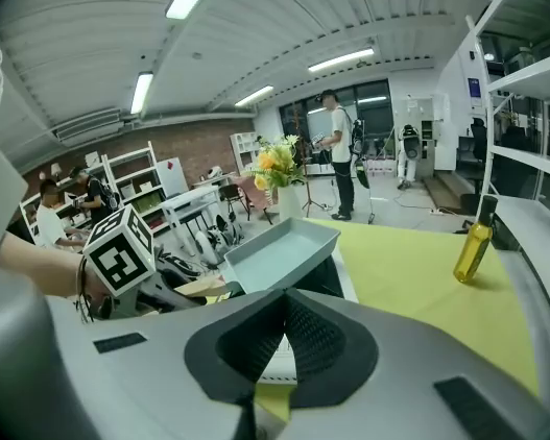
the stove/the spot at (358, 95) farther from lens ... No stove visible.
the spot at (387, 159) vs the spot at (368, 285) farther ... The spot at (387, 159).
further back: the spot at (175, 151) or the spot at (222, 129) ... The spot at (222, 129).
